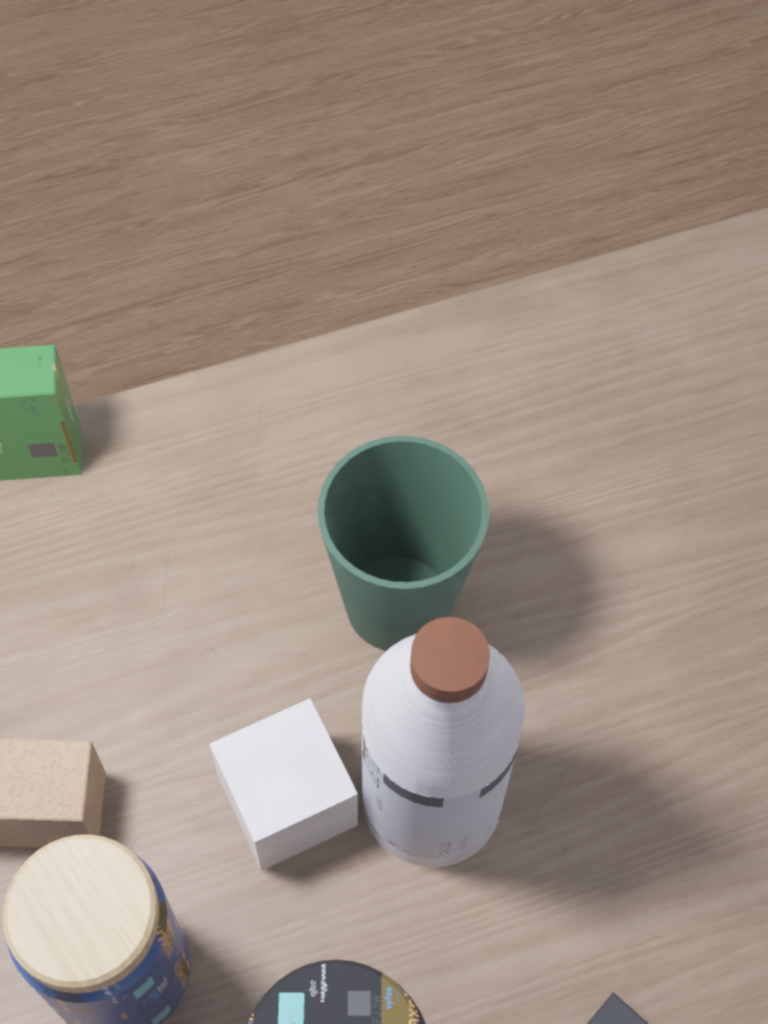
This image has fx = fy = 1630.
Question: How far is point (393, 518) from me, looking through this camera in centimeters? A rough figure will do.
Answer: ~80 cm

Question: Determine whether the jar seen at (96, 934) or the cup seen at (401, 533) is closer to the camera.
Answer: the jar

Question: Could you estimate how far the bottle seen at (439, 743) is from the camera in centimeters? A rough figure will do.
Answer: ~63 cm

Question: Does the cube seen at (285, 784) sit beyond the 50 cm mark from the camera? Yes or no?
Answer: yes

